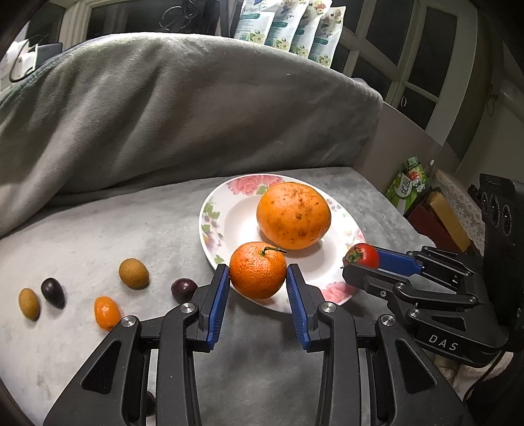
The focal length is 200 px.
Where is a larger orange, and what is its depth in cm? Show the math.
Location: (293, 215)
Edge pixels: (266, 191), (319, 239)
Apparent span = sqrt((319 - 266)**2 + (239 - 191)**2) = 72 px
Physical span ~ 6.8 cm
Distance from the camera = focal length * physical span / apparent span = 200 * 6.8 / 72 = 18.9 cm
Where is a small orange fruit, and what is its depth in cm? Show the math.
Location: (257, 265)
Edge pixels: (229, 269), (286, 271)
Apparent span = sqrt((286 - 229)**2 + (271 - 269)**2) = 57 px
Physical span ~ 3.3 cm
Distance from the camera = focal length * physical span / apparent span = 200 * 3.3 / 57 = 11.6 cm
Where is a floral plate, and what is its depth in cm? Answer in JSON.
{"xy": [228, 223], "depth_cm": 20.3}
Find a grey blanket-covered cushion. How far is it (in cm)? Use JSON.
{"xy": [257, 377], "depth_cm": 11.4}
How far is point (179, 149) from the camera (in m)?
0.220
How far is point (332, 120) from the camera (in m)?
0.307
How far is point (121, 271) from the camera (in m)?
0.134
